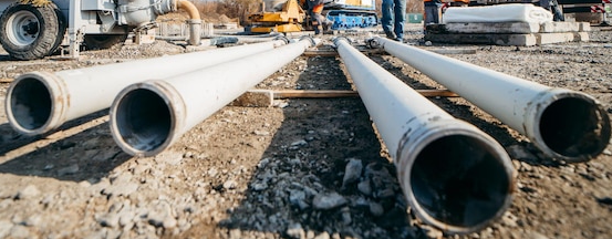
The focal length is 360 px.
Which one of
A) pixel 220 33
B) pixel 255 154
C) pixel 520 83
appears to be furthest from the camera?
pixel 220 33

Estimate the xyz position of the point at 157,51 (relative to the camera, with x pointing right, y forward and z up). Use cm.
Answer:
(-250, 611, 115)

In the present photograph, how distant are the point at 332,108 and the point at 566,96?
1.55 m

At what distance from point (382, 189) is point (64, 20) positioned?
566 cm

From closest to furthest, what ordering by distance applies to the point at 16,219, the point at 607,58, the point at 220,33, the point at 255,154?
the point at 16,219 → the point at 255,154 → the point at 607,58 → the point at 220,33

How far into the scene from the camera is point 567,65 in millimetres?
4030

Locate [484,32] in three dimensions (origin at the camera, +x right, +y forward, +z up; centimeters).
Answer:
(336, 675, 164)

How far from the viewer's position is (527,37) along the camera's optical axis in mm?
6113

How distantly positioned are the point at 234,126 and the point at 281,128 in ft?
0.99

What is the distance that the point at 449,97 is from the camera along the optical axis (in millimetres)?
2728

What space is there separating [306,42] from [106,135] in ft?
12.5

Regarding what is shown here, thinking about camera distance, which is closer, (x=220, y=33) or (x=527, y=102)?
(x=527, y=102)

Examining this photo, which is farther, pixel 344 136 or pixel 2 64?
pixel 2 64

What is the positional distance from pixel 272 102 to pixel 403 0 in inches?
210

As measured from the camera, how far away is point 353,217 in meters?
1.25

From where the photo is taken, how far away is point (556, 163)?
5.12 ft

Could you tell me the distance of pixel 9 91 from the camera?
142 centimetres

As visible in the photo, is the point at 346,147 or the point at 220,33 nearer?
the point at 346,147

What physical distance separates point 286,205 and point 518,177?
0.95m

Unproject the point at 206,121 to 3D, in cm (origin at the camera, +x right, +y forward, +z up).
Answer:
(-64, 234, -1)

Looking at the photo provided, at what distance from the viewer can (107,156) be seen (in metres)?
1.76

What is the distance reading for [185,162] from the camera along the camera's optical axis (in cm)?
173

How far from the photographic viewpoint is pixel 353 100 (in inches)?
112
